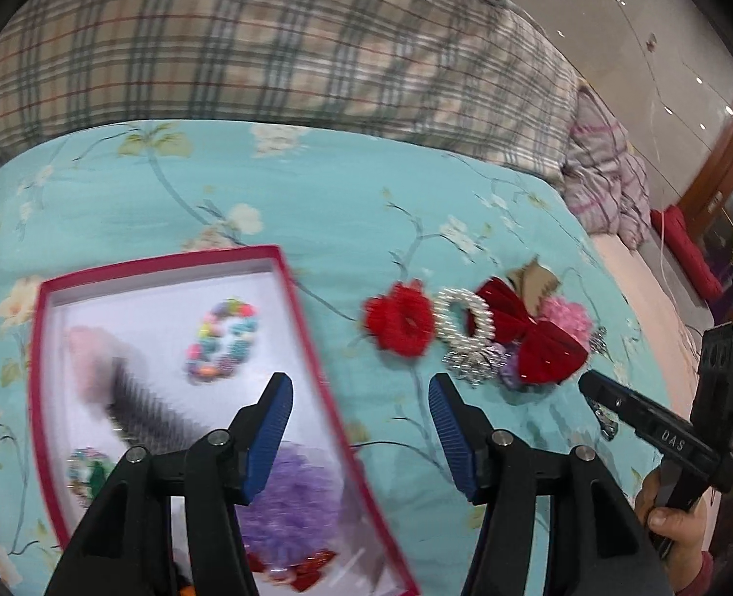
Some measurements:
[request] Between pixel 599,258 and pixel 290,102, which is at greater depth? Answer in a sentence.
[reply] Between pixel 599,258 and pixel 290,102, the more distant from the lens is pixel 599,258.
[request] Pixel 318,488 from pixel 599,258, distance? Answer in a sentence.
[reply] distance from pixel 318,488 to pixel 599,258 is roughly 62.7 cm
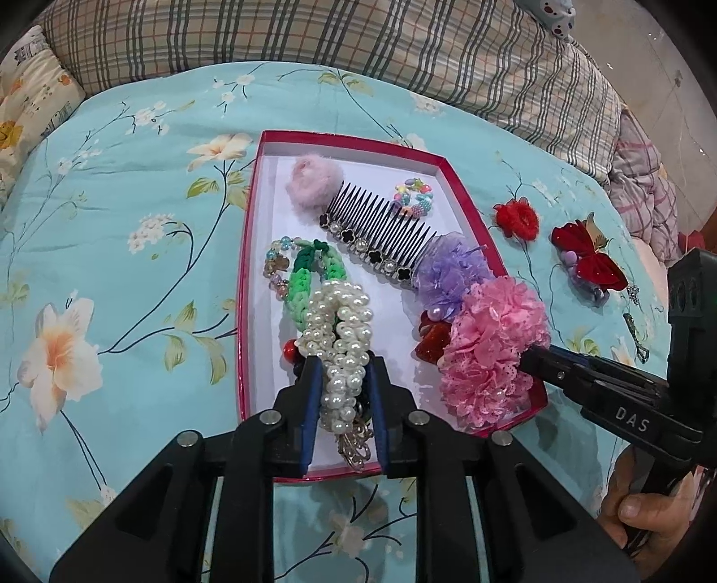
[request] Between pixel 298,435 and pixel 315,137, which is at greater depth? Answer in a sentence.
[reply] Between pixel 298,435 and pixel 315,137, the more distant from the lens is pixel 315,137.
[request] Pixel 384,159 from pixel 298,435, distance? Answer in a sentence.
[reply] distance from pixel 384,159 to pixel 298,435 is roughly 28.6 cm
